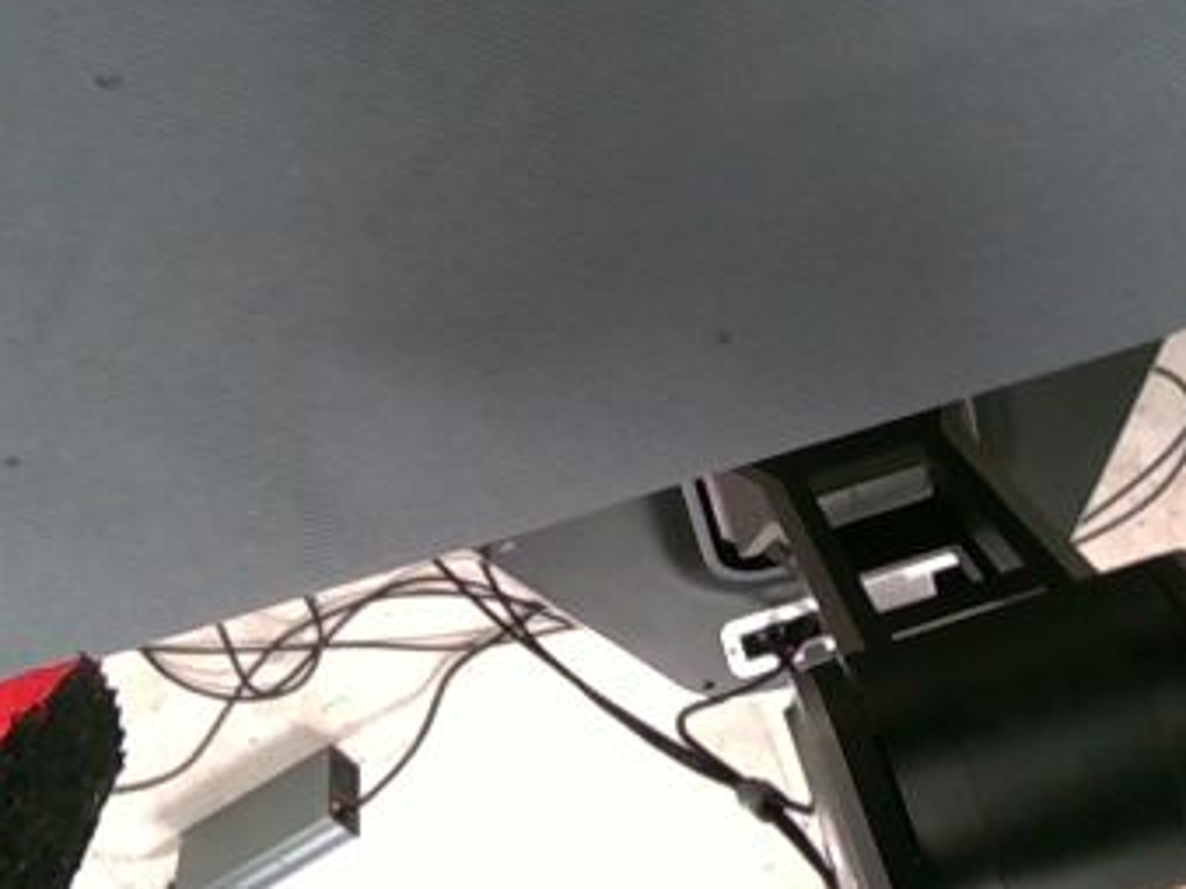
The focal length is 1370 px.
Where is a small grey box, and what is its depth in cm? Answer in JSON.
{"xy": [285, 820], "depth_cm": 139.1}
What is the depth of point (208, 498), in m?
0.21
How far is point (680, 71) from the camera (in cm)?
18.6
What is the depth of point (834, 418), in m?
0.22
